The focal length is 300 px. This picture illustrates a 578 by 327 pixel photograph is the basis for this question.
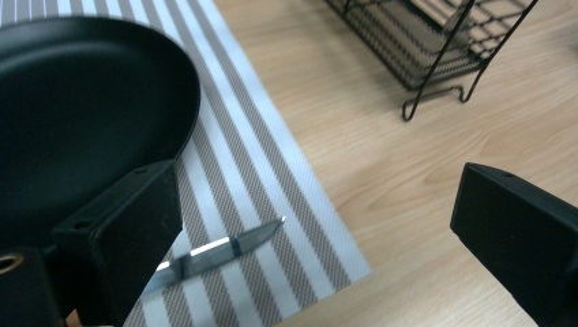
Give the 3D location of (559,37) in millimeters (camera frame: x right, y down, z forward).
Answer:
(297, -137, 320)

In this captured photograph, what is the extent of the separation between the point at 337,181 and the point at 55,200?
0.609 ft

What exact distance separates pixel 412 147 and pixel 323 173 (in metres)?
0.076

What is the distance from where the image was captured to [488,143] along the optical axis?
23.7cm

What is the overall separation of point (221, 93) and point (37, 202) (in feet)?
0.483

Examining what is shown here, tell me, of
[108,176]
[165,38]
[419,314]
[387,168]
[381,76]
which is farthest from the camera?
[381,76]

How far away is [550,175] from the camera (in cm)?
22.4

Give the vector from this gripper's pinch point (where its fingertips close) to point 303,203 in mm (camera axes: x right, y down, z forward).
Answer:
(0, 21, 88)

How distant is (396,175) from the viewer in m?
0.217

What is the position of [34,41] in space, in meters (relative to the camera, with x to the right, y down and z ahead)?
(-0.212, -0.102, 0.245)

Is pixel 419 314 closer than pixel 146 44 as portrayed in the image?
Yes

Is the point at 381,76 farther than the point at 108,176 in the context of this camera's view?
Yes

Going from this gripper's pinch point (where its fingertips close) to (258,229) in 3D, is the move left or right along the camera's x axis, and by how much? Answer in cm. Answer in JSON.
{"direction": "left", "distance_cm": 2.9}

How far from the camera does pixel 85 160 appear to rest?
0.203 m

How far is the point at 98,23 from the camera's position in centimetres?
25.3

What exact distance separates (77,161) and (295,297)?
17.3cm

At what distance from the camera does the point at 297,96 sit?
253 millimetres

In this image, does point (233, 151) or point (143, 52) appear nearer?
point (233, 151)

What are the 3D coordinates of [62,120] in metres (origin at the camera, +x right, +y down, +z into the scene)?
(-0.169, -0.032, 0.219)

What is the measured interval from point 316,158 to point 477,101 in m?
0.162

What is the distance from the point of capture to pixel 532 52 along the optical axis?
0.998ft

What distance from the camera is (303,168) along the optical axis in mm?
215

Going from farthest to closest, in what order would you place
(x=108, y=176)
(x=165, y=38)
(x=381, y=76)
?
(x=381, y=76), (x=165, y=38), (x=108, y=176)

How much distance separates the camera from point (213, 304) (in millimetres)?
166

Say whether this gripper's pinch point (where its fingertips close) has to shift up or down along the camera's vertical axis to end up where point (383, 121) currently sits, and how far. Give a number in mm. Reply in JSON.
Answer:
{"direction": "up", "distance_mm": 40}

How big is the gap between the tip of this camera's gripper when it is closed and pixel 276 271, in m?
0.089

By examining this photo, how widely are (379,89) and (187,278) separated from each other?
214 millimetres
